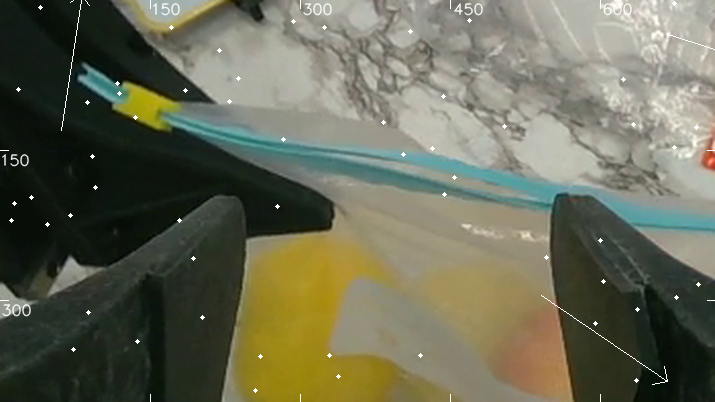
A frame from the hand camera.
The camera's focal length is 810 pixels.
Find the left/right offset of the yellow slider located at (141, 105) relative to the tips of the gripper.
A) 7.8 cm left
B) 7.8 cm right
A) 7.8 cm left
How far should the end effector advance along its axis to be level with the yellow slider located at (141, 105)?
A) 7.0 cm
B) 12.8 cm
A) 7.0 cm
